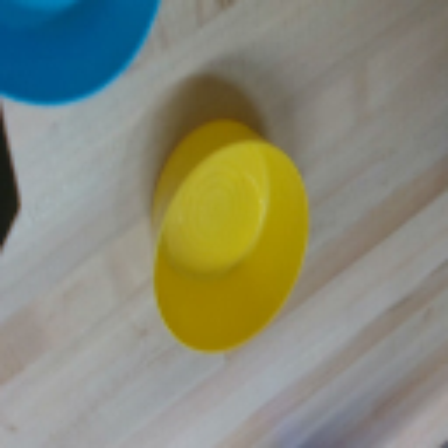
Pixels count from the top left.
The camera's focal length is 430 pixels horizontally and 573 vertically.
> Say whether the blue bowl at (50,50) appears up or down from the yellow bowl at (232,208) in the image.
up
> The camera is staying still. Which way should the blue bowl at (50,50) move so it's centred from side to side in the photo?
right
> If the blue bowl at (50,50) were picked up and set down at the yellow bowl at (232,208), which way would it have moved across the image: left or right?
right
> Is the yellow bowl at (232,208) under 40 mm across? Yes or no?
no
